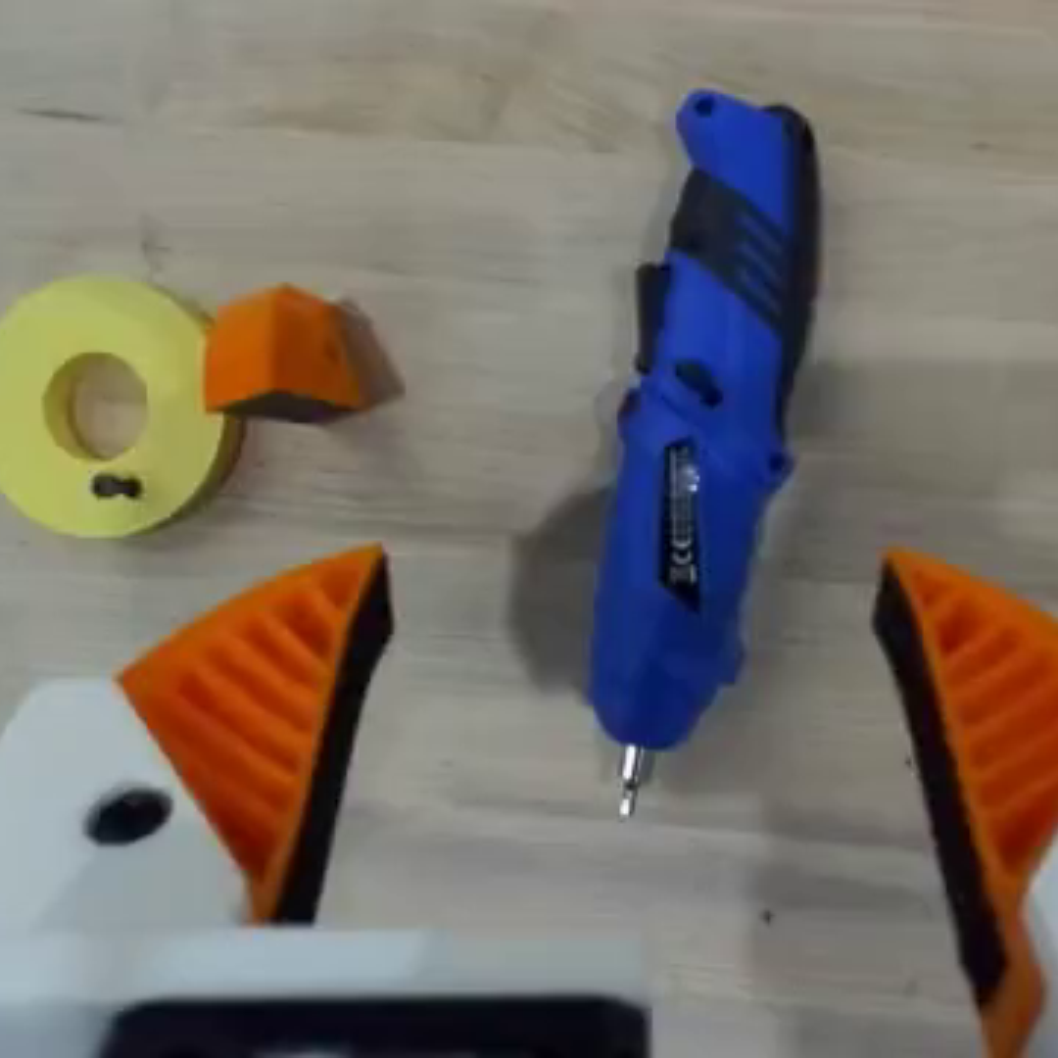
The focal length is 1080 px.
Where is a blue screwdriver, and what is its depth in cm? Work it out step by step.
Pixel: (727, 295)
Endpoints: (657, 749), (751, 106)
Size in pixels = √((751 − 657)² + (749 − 106)²) = 650 px
True size ≈ 19.9 cm
Distance = focal length × true size ÷ size in pixels = 1080 × 19.9 ÷ 650 = 33.1 cm
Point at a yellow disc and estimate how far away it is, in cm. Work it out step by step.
Pixel: (86, 312)
Endpoints: (58, 284), (135, 531)
Size in pixels = √((135 − 58)² + (531 − 284)²) = 259 px
True size ≈ 8.8 cm
Distance = focal length × true size ÷ size in pixels = 1080 × 8.8 ÷ 259 = 36.7 cm
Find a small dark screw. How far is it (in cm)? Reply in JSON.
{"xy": [107, 483], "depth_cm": 35.8}
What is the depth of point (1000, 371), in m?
0.359
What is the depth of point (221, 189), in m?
0.373
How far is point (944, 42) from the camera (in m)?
0.356
